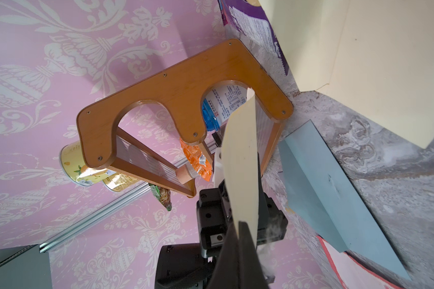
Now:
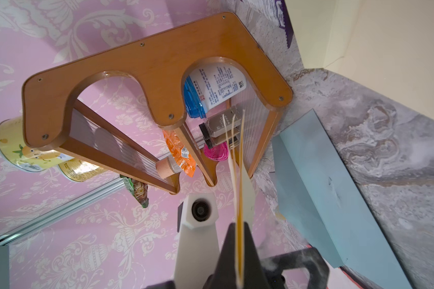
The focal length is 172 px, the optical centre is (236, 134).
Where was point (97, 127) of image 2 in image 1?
[129, 144]
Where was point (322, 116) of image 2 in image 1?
[318, 125]
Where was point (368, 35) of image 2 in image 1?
[344, 71]
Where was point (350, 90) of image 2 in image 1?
[336, 107]
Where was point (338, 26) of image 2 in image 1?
[323, 62]
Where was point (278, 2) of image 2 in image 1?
[275, 42]
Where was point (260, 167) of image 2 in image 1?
[270, 167]
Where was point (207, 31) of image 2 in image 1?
[217, 58]
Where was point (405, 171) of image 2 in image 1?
[382, 168]
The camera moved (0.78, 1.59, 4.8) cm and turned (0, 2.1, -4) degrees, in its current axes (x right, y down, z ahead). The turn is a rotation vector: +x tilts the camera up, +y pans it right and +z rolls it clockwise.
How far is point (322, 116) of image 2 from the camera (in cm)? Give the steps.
Match in image 1: (318, 125)
Lens distortion: small
Without the rotation = (318, 125) rotated by (0, -2.1, 4) degrees = (311, 131)
Disparity in y = 131 - 116 = 15 px
Pixels from centre = 131 - 134 = -3 px
Depth = (focal length * move down - pixels from centre * move ahead) / disparity = (172 * 1.59 - (-3) * 4.8) / 15 = (273.48 - (-14.4)) / 15 = 287.88 / 15 = 19.2 cm
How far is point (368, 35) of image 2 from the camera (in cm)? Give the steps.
Match in image 1: (344, 71)
Lens distortion: small, but non-square pixels can throw off triangulation
Estimated depth: about 12.1 cm
